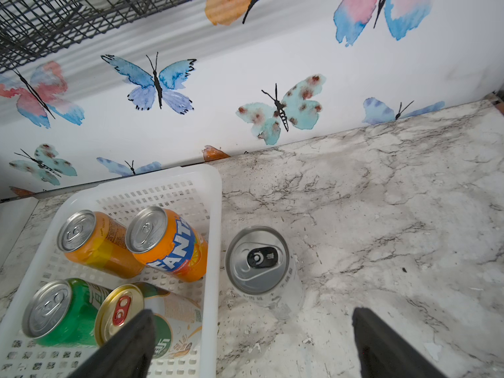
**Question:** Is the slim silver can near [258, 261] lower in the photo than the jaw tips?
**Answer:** No.

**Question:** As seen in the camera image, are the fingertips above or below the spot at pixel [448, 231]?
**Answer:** The fingertips appear below the spot at pixel [448, 231] in the camera image.

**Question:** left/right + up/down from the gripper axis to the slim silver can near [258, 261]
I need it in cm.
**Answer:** In the gripper's frame, pointing the fingers straight at the slim silver can near [258, 261] calls for a shift of 0.7 centimeters right and 3.3 centimeters down.

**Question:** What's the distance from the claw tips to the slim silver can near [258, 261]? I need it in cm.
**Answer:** Straight-line range from the fingertips to the slim silver can near [258, 261]: 8.1 centimeters.

